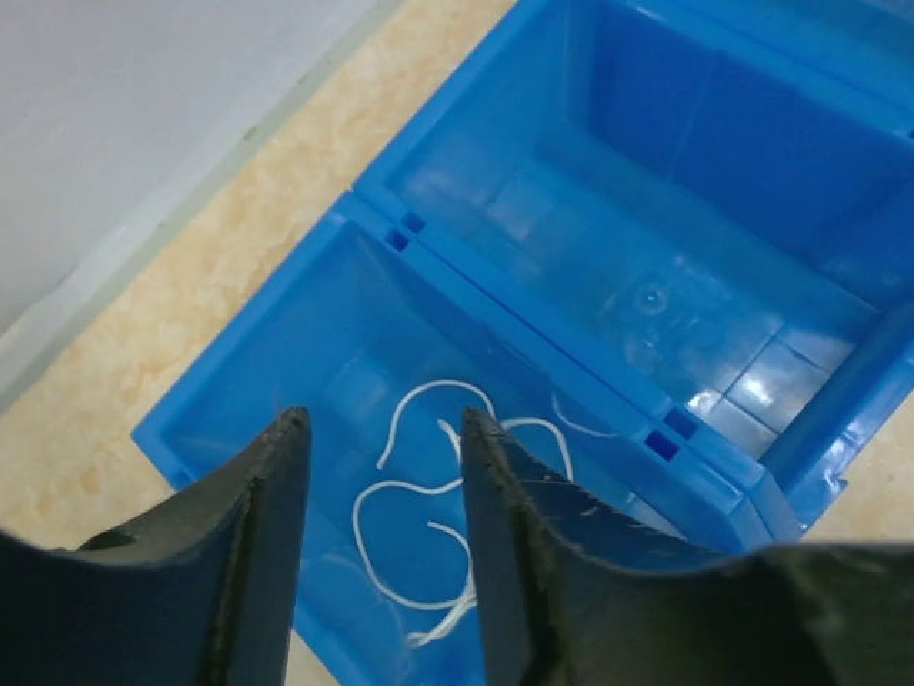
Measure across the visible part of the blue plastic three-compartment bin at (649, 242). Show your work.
Physical size ≈ 24.3 cm
Edges: (413, 120), (831, 501)
Apparent size = √((831 − 413)² + (501 − 120)²) = 566 px
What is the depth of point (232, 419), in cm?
31.2
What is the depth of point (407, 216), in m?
0.272
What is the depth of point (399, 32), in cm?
44.1
